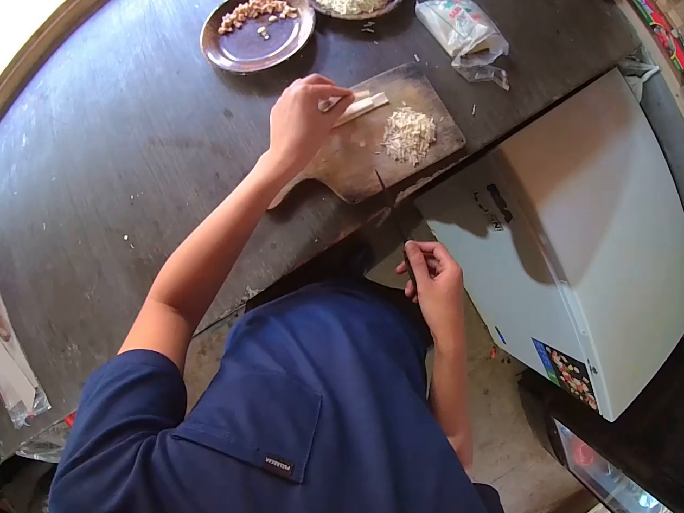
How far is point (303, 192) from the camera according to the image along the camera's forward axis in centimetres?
48.2

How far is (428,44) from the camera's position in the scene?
1.557ft

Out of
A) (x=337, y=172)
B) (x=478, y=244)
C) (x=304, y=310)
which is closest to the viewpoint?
(x=304, y=310)

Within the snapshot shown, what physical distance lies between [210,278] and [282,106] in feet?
0.754

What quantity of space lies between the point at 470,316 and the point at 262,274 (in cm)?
114.9

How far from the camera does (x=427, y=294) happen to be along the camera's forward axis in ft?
1.380

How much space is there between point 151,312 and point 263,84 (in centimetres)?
37.7

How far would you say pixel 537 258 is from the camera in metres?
0.655

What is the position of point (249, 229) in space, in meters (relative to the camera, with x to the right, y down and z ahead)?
(-0.112, -0.032, 0.393)

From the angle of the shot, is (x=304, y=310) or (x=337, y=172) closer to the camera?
(x=304, y=310)

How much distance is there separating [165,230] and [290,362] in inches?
12.43

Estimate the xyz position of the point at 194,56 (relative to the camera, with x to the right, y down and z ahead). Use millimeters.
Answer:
(-259, -350, 466)

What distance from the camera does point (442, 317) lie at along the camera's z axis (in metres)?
0.409

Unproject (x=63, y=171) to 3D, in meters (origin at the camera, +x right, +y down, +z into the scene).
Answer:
(-0.563, -0.167, 0.481)

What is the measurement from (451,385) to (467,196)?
0.582 m

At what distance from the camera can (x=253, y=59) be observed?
456 millimetres

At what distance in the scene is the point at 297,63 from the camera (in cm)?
47.0

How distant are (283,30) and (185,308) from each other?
45.7 centimetres

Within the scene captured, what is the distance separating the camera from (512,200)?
2.106 ft

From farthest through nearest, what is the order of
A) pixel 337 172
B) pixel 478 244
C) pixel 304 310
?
pixel 478 244 → pixel 337 172 → pixel 304 310

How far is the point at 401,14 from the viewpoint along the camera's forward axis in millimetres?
465

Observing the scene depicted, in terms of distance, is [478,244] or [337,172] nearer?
[337,172]
